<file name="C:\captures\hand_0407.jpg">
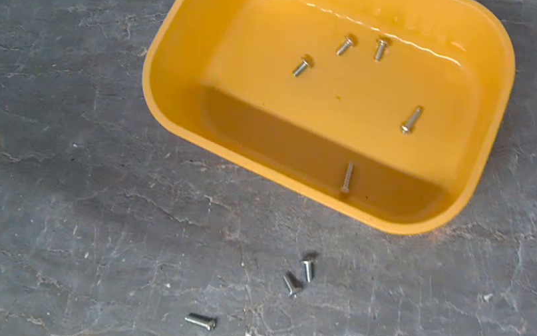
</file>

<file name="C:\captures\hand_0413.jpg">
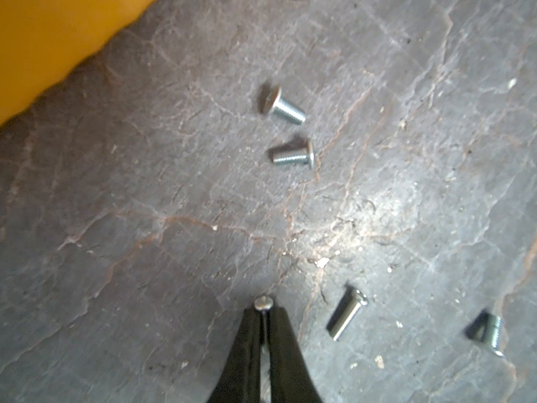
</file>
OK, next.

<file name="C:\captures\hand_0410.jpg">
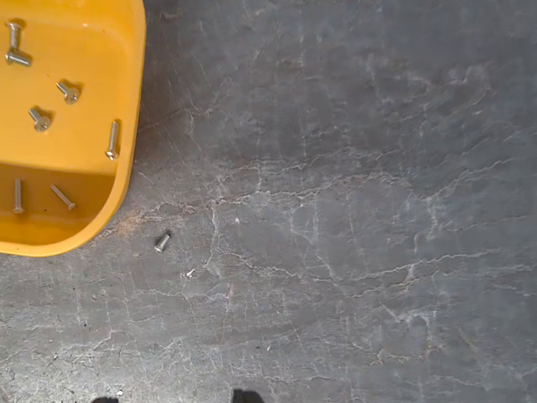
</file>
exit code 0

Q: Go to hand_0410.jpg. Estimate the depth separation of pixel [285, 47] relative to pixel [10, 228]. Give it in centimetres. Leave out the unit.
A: 5.7
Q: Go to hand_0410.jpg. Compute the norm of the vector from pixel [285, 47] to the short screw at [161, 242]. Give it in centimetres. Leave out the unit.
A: 15.4
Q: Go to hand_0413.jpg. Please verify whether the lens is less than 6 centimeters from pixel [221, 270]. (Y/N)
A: N
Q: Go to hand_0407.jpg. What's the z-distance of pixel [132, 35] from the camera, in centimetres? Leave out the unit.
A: 44.0
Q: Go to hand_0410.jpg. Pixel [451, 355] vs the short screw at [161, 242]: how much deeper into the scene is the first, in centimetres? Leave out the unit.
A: 3.7
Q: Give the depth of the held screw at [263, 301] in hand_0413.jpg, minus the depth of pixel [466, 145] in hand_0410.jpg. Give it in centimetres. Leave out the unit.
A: -18.7
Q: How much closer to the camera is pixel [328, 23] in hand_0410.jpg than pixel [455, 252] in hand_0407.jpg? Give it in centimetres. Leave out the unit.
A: 4.6
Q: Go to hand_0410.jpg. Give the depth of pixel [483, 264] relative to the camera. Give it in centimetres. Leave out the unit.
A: 28.1
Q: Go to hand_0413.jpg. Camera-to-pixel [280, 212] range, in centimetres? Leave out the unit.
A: 9.3
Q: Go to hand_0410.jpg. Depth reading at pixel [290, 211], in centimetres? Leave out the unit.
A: 25.6
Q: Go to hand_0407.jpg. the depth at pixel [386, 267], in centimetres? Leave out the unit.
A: 32.8
